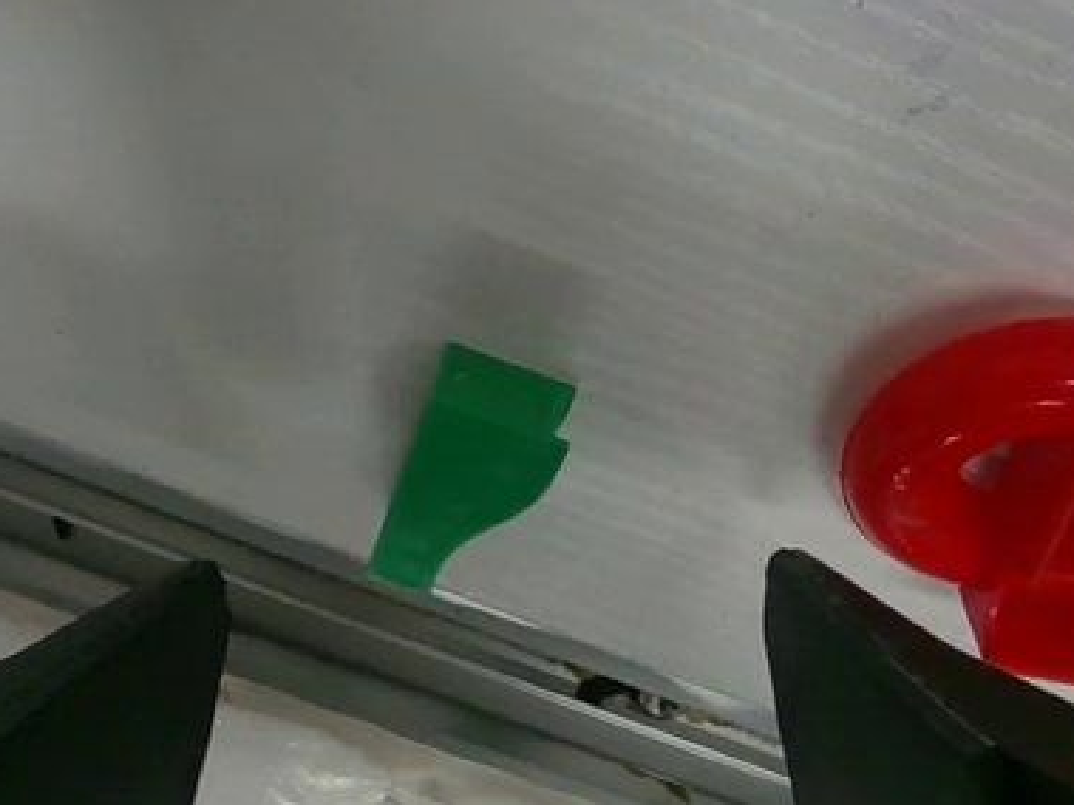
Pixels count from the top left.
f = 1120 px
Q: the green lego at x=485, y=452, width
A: About 0.018 m across.
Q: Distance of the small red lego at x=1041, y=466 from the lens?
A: Around 0.140 m.
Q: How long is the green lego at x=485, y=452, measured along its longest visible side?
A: 0.027 m, roughly.
